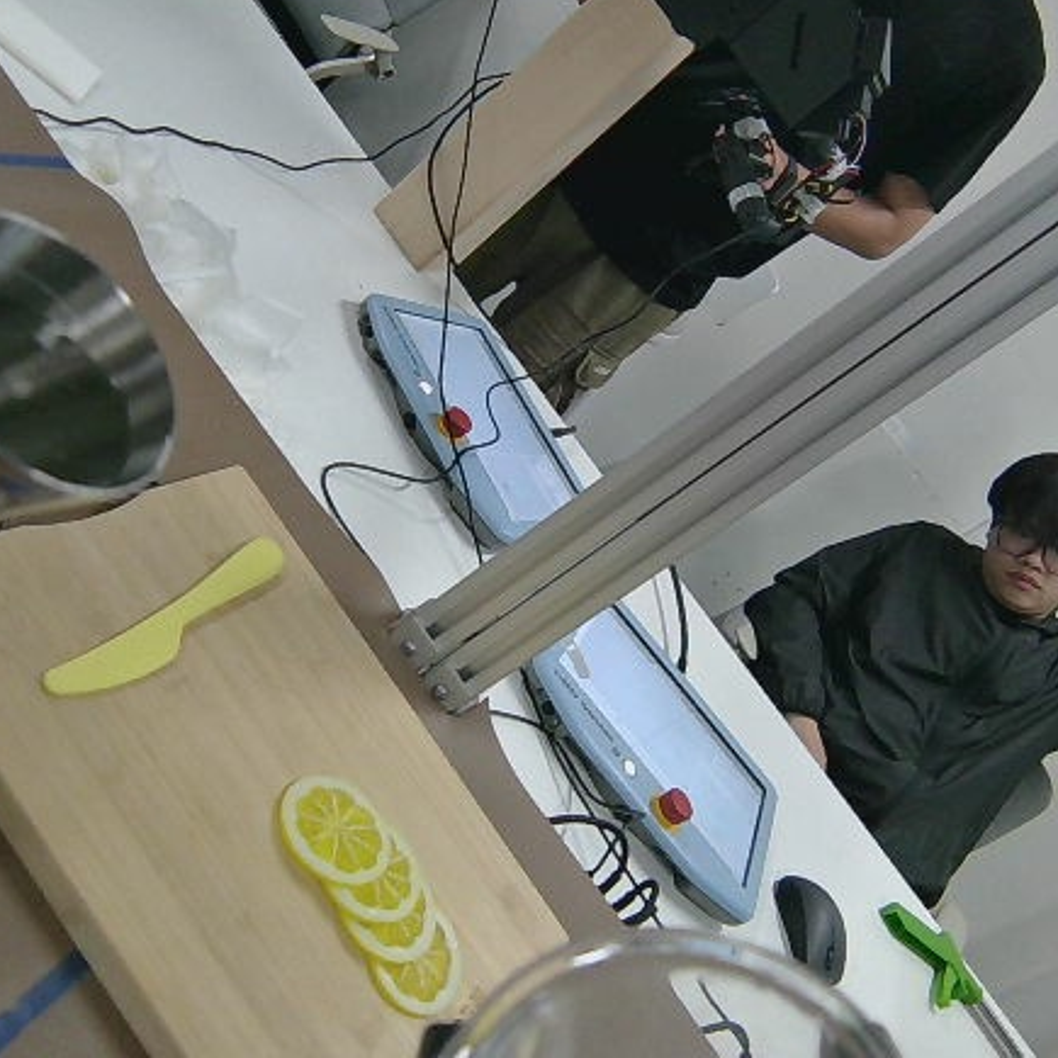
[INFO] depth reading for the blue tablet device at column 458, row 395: 114.0 cm.
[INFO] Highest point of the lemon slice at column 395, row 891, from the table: 2.9 cm.
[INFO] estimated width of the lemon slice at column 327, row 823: 5.9 cm.
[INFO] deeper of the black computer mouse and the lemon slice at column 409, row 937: The black computer mouse.
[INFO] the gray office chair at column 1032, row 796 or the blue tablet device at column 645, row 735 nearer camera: The blue tablet device.
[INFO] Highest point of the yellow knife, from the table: 2.5 cm.
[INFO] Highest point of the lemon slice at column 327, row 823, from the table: 2.9 cm.
